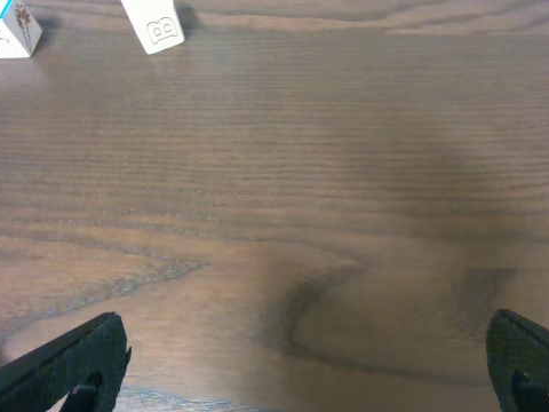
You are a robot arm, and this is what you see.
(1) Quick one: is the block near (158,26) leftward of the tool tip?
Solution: Yep.
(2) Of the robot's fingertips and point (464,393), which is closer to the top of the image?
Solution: The robot's fingertips.
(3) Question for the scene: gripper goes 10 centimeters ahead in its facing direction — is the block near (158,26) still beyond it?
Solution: Yep.
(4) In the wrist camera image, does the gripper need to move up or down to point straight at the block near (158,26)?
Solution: Up.
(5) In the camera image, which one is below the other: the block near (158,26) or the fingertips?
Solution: The fingertips.
